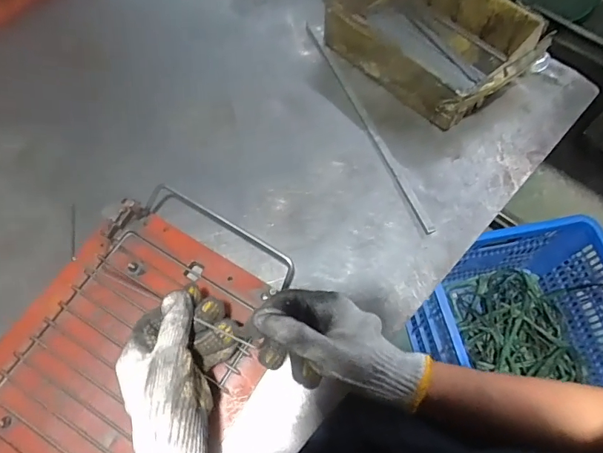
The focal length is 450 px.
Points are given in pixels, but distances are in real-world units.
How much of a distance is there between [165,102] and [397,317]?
400 millimetres

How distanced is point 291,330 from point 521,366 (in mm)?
907

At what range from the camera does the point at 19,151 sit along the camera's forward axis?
55.2cm

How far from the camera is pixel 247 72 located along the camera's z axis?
588mm

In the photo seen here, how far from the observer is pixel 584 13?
5.365ft

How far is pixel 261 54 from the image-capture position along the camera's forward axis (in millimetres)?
599

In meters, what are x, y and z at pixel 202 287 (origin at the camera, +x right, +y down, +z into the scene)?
(-0.106, 0.065, 0.477)

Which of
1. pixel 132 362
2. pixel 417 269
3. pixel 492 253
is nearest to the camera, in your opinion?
pixel 132 362

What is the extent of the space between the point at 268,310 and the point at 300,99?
0.315 metres

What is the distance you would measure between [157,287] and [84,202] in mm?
152

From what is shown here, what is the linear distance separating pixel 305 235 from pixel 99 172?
26.9cm

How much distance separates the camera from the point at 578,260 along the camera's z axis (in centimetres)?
103.8

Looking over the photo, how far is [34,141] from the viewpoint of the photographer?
560 millimetres

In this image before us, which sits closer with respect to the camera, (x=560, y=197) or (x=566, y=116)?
(x=566, y=116)

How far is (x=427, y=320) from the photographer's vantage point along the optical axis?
3.293ft

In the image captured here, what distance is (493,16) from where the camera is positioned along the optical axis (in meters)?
0.590

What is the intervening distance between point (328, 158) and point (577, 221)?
2.252 feet

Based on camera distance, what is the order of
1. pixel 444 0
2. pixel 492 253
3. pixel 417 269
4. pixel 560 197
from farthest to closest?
pixel 560 197 → pixel 492 253 → pixel 444 0 → pixel 417 269

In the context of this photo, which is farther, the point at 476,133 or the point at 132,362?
the point at 476,133

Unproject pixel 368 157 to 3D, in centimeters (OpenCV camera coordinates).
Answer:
(8.3, -8.6, 55.4)

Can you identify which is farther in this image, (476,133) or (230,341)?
(476,133)

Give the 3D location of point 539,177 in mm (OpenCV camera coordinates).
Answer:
(718, -146, 1346)

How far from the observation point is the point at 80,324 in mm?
455
